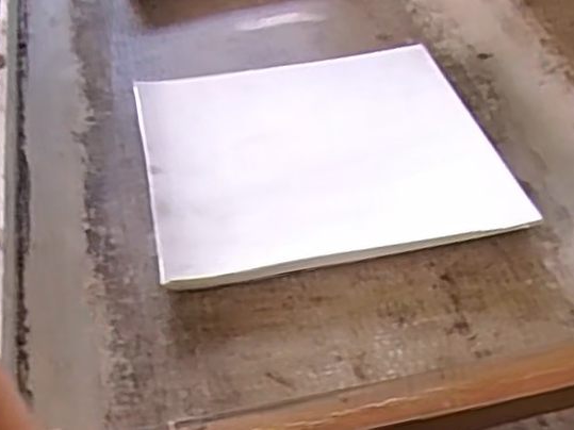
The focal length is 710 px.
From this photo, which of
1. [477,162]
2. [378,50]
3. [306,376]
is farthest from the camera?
[378,50]

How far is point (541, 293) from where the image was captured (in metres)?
0.493

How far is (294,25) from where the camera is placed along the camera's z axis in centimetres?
68.0

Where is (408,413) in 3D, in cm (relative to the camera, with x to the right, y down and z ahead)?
(6.5, 10.7, 38.3)

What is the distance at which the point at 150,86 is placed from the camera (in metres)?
0.600

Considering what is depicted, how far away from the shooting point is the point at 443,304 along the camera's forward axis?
0.484 metres

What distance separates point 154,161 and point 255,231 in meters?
0.104

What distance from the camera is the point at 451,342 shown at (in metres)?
0.467

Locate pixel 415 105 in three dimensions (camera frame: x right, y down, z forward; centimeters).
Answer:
(10.7, -9.1, 59.3)

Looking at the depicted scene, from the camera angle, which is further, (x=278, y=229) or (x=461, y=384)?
(x=278, y=229)

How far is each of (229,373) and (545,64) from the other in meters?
0.416

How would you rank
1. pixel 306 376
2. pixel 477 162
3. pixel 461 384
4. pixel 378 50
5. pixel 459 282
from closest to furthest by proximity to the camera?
pixel 461 384, pixel 306 376, pixel 459 282, pixel 477 162, pixel 378 50

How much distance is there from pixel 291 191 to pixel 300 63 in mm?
163

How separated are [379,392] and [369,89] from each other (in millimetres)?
296

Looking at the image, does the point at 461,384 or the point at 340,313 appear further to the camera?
the point at 340,313

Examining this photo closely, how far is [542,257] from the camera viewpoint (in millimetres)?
510

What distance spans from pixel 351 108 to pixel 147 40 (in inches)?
8.56

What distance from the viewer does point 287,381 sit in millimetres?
446

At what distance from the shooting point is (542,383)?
1.301 feet

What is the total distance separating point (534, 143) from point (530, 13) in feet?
0.611

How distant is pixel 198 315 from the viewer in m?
0.474

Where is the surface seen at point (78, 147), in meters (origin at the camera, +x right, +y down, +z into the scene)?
(-0.168, -0.054, 0.572)
